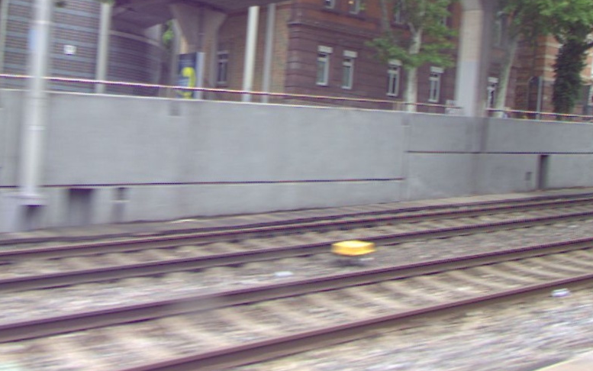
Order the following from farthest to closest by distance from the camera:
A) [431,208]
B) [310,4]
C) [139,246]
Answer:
[310,4], [431,208], [139,246]

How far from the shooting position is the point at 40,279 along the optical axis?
8.14 metres

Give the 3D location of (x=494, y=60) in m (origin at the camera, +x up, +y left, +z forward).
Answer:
(7.35, -11.61, 48.82)

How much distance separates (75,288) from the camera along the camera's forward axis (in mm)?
8284

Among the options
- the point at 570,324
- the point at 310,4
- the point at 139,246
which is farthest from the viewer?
the point at 310,4

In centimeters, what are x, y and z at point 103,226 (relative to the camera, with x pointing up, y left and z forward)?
(-65, 312, 1186)

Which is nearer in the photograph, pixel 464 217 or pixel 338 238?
pixel 338 238

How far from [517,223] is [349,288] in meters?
6.60

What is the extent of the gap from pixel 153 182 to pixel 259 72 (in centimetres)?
2637

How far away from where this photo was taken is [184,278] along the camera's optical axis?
9.12m

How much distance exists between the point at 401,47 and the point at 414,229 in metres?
23.6

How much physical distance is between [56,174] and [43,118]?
0.92m

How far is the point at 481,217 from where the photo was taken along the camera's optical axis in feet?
47.4

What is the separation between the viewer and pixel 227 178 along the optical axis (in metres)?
14.4

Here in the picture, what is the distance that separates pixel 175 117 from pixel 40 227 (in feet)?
10.5

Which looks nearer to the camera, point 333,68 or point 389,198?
point 389,198

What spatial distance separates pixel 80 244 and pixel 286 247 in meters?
2.92

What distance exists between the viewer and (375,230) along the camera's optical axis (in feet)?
40.1

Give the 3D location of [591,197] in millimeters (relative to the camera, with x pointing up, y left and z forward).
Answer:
(-244, -7111, 20616)

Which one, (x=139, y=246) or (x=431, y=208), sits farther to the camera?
(x=431, y=208)

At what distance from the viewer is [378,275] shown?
9.73 metres

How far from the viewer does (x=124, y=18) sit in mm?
32965

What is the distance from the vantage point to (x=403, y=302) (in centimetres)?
876
